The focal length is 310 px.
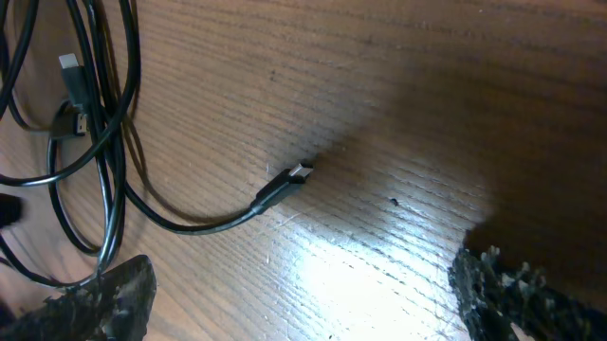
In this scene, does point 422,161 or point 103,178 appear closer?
point 422,161

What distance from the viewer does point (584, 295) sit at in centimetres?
8.0

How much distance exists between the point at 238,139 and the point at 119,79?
3.49 inches

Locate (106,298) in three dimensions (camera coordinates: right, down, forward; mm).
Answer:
(-46, 31, 72)

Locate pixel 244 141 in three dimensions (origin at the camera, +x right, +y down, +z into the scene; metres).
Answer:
(-0.024, -0.012, 0.129)

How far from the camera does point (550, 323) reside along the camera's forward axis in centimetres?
6.2

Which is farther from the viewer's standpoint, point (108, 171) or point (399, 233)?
point (108, 171)

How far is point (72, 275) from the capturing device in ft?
0.801

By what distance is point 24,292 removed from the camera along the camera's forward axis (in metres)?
0.313

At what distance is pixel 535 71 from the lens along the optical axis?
7.7cm

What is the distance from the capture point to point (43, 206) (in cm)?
24.9

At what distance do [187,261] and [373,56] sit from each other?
136 millimetres

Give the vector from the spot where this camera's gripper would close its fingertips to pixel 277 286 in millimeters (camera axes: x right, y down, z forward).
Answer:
(-10, 16, 39)

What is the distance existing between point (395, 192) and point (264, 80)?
6.4 cm

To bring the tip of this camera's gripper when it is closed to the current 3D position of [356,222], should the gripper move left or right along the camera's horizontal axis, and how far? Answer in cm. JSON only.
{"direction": "right", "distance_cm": 2.0}

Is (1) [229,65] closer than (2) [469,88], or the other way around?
(2) [469,88]

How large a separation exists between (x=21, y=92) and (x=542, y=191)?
1.053 ft

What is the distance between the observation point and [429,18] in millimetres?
87

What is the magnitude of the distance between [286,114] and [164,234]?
0.343 feet

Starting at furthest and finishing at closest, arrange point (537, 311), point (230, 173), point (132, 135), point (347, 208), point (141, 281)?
1. point (132, 135)
2. point (230, 173)
3. point (347, 208)
4. point (141, 281)
5. point (537, 311)

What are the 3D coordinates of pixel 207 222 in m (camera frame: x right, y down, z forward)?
(-0.046, 0.026, 0.150)

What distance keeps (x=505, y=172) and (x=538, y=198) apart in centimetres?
1.0

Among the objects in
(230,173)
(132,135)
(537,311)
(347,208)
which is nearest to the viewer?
(537,311)

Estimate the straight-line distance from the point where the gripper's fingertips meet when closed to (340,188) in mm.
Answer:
35

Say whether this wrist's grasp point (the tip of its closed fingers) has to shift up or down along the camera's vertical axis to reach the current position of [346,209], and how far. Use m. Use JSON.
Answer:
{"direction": "up", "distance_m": 0.020}

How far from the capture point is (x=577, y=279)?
8.0cm

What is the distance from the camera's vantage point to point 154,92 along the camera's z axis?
0.153 m
